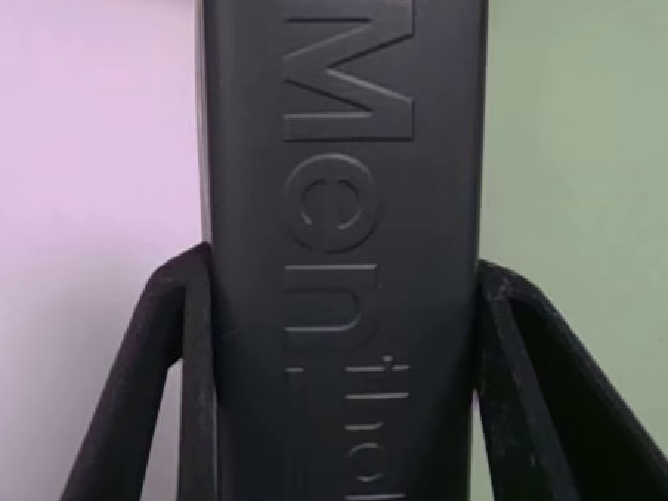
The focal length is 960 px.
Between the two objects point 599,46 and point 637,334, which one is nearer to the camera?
point 637,334

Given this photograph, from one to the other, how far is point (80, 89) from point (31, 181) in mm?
36

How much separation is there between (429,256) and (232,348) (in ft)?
0.08

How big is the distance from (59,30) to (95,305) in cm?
10.4

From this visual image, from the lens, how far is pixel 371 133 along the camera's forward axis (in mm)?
107

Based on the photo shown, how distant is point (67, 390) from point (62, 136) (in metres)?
0.09

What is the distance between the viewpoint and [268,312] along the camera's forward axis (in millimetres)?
108

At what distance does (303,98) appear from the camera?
10.6cm

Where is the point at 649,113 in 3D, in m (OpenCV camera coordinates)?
(0.094, -0.041, 0.298)

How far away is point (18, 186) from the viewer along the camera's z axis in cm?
32.3

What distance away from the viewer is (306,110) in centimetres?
10.6

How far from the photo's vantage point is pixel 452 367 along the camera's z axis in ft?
0.37

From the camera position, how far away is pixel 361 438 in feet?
0.36

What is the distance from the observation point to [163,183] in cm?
31.6

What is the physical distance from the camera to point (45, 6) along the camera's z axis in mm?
344

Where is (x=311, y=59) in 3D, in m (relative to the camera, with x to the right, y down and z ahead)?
(-0.003, -0.020, 0.105)

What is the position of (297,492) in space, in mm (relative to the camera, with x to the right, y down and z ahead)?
(-4, 29, 111)

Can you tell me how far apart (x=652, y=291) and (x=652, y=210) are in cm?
2.5

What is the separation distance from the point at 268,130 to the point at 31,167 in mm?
239
